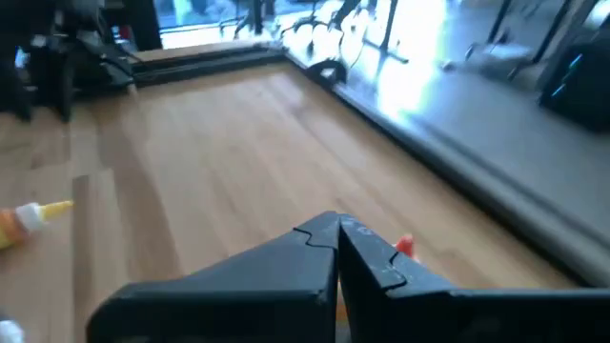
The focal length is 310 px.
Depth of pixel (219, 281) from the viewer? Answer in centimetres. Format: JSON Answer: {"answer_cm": 5.6}
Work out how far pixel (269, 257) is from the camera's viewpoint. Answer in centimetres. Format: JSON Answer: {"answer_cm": 6.9}
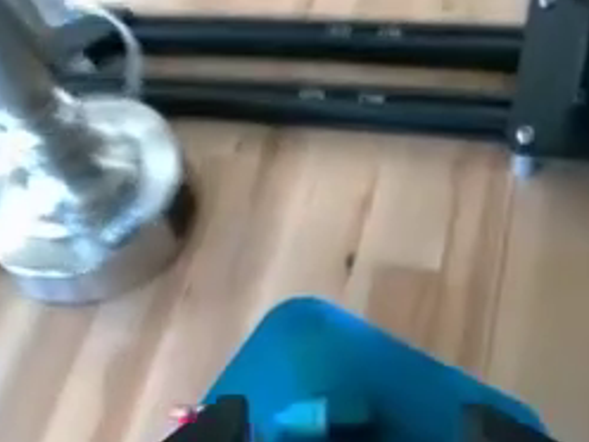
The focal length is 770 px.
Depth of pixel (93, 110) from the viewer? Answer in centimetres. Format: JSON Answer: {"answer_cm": 46.5}
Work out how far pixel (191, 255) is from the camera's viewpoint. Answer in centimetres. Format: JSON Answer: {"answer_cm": 44.5}
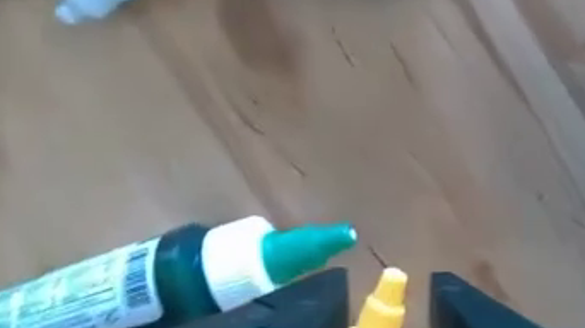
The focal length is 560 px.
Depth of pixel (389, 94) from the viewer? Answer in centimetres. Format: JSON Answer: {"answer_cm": 16.5}
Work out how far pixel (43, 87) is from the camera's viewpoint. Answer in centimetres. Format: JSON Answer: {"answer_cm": 19.8}
